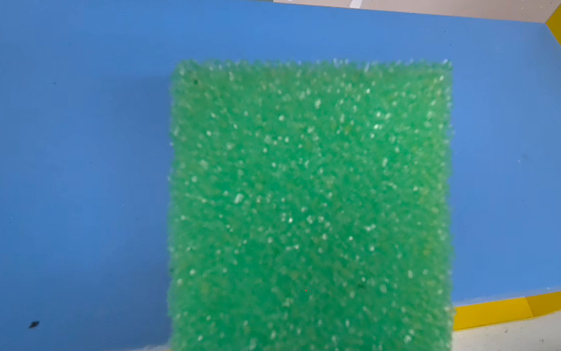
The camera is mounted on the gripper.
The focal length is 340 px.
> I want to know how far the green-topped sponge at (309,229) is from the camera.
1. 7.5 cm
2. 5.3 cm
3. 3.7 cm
1
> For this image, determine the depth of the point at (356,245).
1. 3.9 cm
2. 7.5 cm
2
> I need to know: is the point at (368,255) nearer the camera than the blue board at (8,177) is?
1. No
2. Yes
2
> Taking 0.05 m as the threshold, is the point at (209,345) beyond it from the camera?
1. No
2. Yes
2
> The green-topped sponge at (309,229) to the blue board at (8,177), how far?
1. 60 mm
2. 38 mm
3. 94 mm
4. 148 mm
4
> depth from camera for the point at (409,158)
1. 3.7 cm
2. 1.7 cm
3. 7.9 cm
3
